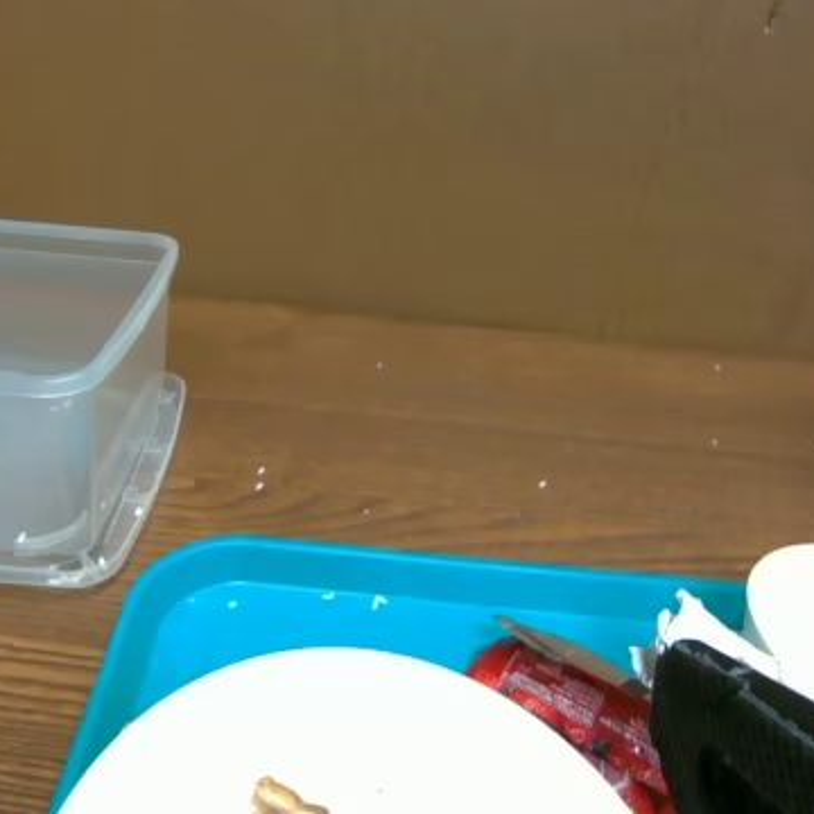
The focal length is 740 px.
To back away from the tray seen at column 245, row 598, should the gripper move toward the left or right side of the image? Right
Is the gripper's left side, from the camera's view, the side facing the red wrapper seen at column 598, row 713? No
